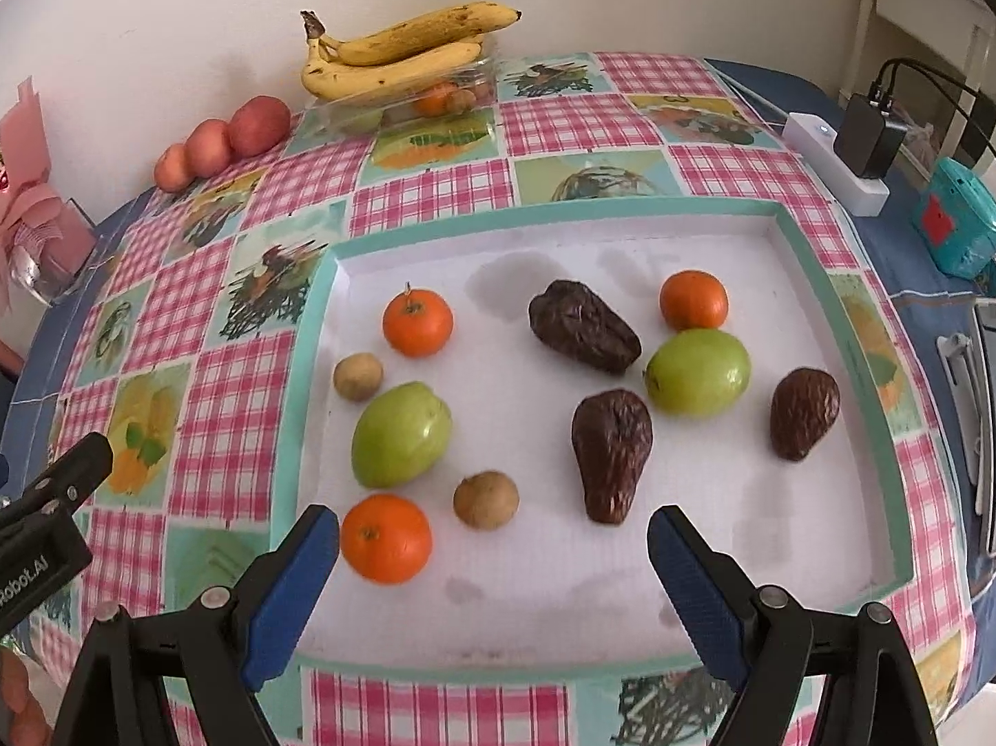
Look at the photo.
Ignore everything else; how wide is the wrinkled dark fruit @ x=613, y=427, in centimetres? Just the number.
3.0
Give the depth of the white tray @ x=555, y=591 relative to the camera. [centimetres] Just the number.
16.5
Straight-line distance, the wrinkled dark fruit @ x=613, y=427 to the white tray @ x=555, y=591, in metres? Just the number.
0.074
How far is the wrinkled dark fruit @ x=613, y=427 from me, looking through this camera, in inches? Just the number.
6.3
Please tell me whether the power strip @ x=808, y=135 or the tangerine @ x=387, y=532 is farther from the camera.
power strip
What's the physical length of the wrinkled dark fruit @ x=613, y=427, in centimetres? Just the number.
5.0
